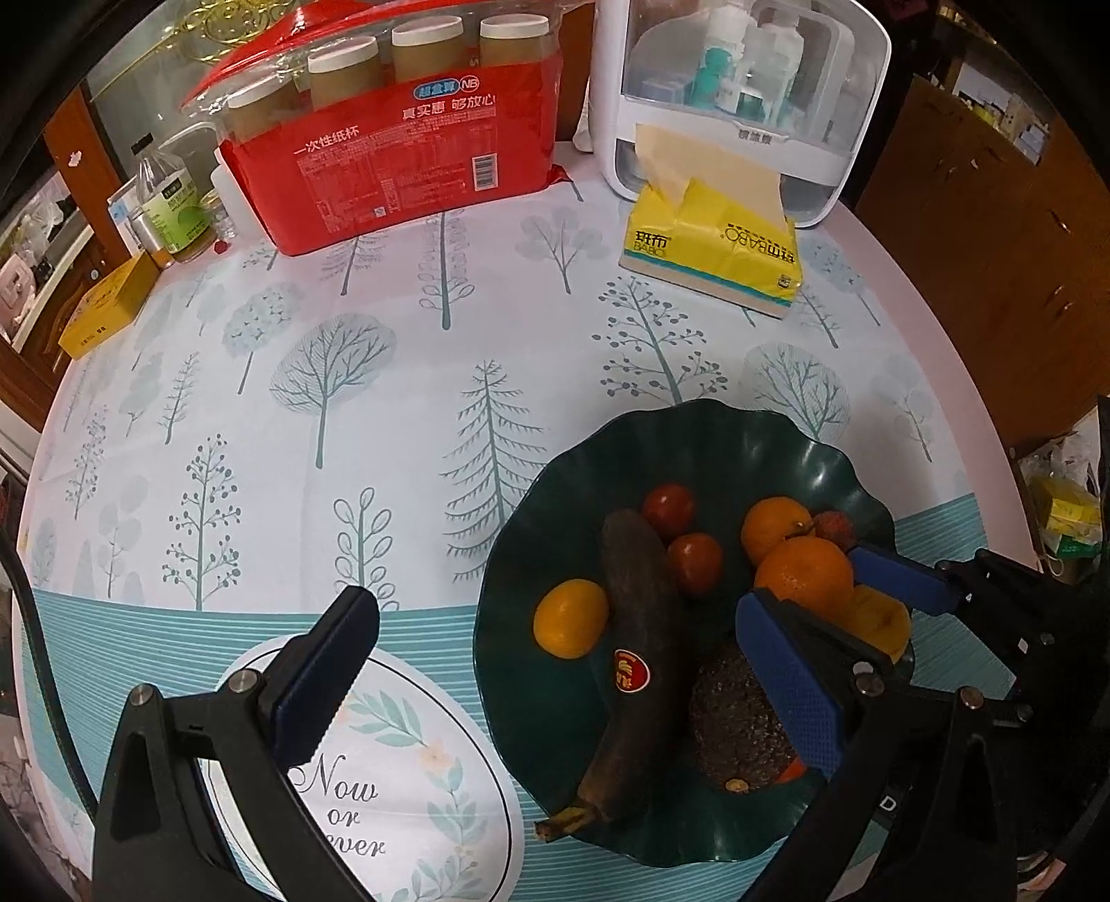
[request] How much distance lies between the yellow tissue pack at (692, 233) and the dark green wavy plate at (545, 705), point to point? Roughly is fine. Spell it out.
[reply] Twelve inches.
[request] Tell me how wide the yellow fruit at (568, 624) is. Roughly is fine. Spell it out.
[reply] One inch.
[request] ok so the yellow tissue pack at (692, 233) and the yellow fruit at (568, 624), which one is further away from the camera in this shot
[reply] The yellow tissue pack.
